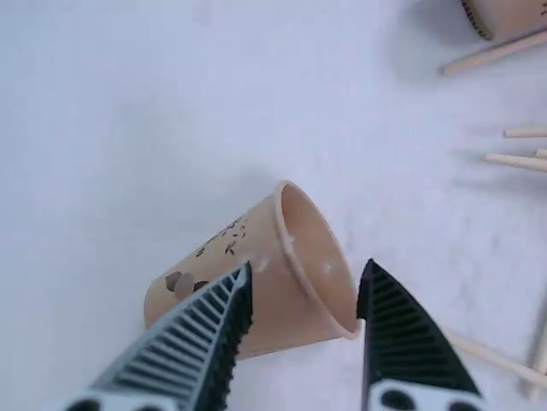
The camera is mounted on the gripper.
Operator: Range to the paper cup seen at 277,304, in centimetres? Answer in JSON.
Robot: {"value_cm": 13.9}
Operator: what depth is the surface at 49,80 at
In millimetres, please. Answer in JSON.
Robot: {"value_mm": 248}
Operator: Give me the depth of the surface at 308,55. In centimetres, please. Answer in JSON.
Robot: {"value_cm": 21.0}
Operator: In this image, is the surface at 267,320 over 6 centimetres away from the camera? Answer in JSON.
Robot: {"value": true}
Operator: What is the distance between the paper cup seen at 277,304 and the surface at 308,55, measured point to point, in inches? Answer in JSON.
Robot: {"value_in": 5.4}
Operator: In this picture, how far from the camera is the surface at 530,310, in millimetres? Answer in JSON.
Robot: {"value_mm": 180}
